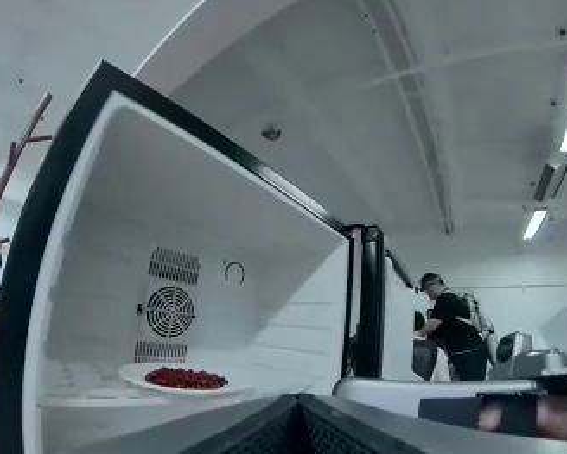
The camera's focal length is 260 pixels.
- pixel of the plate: 187,378
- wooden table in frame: No.
